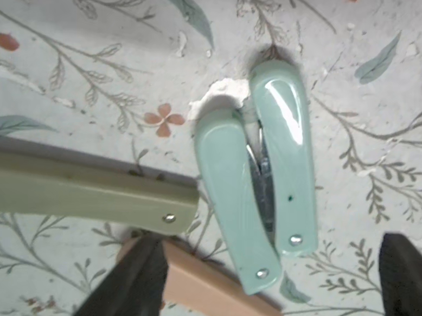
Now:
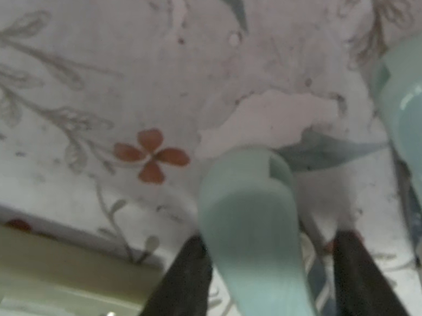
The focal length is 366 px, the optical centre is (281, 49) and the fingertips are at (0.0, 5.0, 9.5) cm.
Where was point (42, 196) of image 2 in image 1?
[99, 149]
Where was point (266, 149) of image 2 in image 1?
[224, 111]
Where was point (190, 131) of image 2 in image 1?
[185, 103]
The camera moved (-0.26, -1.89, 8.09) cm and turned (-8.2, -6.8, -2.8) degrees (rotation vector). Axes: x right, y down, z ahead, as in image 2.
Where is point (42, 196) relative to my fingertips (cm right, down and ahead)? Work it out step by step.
Match in image 1: (99, 149)
Lens distortion: small
Corrected for the turn = (99, 149) rotated by (8.2, 6.8, 2.8) degrees = (151, 84)
Parallax in y = 84 - 196 = -112 px
Pixels from centre = 84 - 49 = 35 px
Depth = (focal length × move down - pixels from centre × move ahead) / parallax = (366 × (-1.89) - 35 × 8.09) / (-112) = (-691.74 - 283.15) / (-112) = -974.89 / (-112) = 8.7 cm
Right of the camera ≈ -5.7 cm
Down from the camera ≈ 3.3 cm
From the fingertips = (right, down, depth) - fingertips = (-5.7, 3.3, 8.7) - (0.0, 5.0, 9.5) = (-5.7, -1.7, -0.8) cm
Between the fingers? no
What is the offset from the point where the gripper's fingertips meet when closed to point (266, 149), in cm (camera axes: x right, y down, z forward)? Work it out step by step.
Match in image 1: (224, 111)
Lens distortion: small
Corrected for the turn = (224, 111) rotated by (8.2, 6.8, 2.8) degrees = (267, 56)
Parallax in y = 56 - 149 = -93 px
Pixels from centre = 56 - 49 = 7 px
Depth = (focal length × move down - pixels from centre × move ahead) / parallax = (366 × (-1.89) - 7 × 8.09) / (-93) = (-691.74 - 56.63) / (-93) = -748.37 / (-93) = 8.0 cm
Right of the camera = (x - centre x) × depth / focal length = (266 - 281) × 8.0 / 366 = -0.3 cm
Down from the camera = (y - centre y) × depth / focal length = (149 - 49) × 8.0 / 366 = 2.2 cm
From the fingertips = (right, down, depth) - fingertips = (-0.3, 2.2, 8.0) - (0.0, 5.0, 9.5) = (-0.3, -2.8, -1.5) cm
Between the fingers? no
